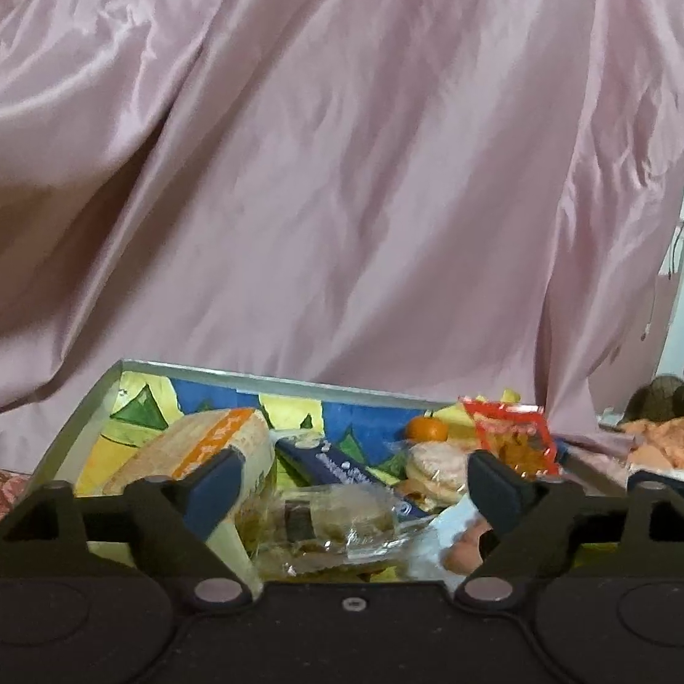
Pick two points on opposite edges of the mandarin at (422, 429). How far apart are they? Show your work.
Actual size ≈ 3.5 cm
Edges: (406, 429), (448, 429)
Apparent size = 448 - 406 = 42 px
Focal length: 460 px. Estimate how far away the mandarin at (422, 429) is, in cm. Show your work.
Distance = focal length × actual size / apparent size = 460 × 3.5 / 42 = 38.3 cm
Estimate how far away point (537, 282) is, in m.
0.60
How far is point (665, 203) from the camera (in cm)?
54.5
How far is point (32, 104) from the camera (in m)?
0.16
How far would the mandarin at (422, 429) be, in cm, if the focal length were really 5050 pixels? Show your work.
Distance = focal length × actual size / apparent size = 5050 × 3.5 / 42 = 420.8 cm
